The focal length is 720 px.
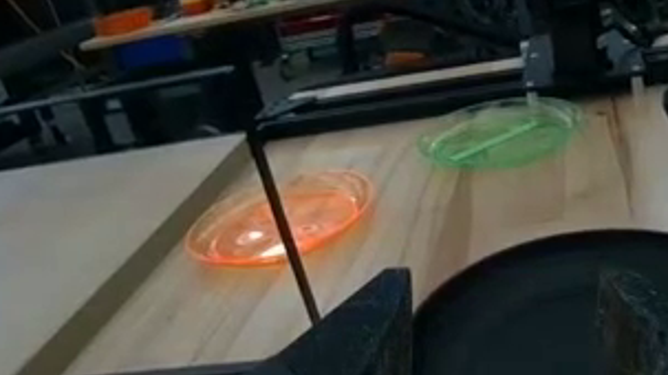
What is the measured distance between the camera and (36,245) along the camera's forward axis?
0.30m

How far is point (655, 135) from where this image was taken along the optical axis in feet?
1.92

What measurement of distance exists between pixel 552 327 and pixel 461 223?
16.8 centimetres

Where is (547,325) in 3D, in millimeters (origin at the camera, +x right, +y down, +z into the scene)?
(118, 76, 380)

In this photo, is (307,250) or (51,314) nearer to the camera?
(51,314)

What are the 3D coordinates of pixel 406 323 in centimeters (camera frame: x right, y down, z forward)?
(1.0, 1.8, 9.3)

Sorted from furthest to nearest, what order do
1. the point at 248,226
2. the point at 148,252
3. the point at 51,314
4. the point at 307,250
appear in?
the point at 248,226, the point at 307,250, the point at 148,252, the point at 51,314

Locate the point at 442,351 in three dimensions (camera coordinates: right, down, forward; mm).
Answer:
(58, 88, 377)

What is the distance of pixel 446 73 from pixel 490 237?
1.352 feet

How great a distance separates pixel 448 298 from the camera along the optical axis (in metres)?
0.40

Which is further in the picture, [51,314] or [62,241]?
[62,241]

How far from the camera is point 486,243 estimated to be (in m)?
0.50

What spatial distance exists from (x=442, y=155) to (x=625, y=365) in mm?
576

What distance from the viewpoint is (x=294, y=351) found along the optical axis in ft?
0.26

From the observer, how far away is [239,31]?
3341 mm

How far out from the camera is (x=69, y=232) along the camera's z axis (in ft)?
0.98

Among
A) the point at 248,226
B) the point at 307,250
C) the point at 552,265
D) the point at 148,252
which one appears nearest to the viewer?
the point at 148,252

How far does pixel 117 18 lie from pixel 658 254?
3.39 meters

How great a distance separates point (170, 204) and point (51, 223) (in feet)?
0.18

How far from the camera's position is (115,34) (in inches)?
135.61

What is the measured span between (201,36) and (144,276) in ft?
10.41

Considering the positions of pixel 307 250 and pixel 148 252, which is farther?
pixel 307 250

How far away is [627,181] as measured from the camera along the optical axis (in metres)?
0.52
